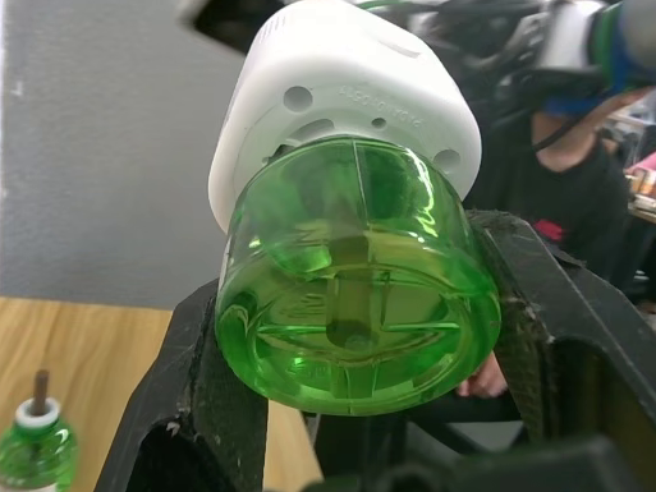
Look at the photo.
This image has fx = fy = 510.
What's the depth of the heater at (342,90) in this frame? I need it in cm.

It's 9.6 centimeters away.

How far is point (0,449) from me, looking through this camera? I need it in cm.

Somewhere near 25.9 centimeters.

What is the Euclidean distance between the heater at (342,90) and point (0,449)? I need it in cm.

roughly 27.5 centimeters

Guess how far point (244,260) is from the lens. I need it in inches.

Point (244,260) sits about 2.8 inches away.

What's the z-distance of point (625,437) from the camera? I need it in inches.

2.8 inches from the camera.

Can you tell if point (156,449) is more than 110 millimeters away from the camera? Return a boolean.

false

